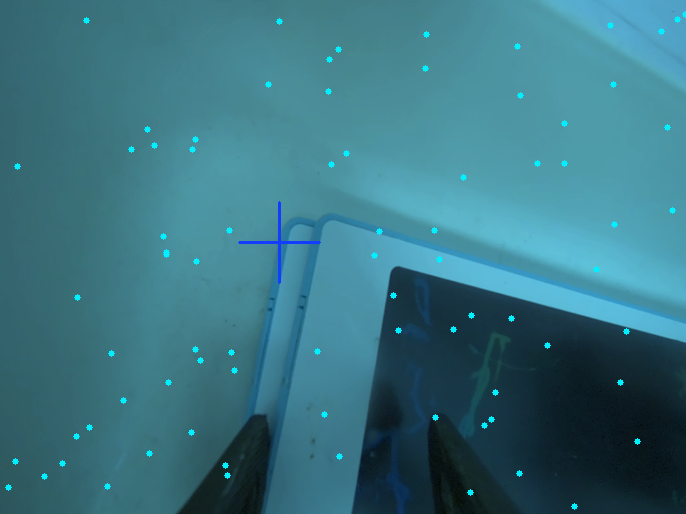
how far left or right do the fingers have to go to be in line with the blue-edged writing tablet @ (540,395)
Right: 72mm.
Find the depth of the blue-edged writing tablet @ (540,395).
122mm.
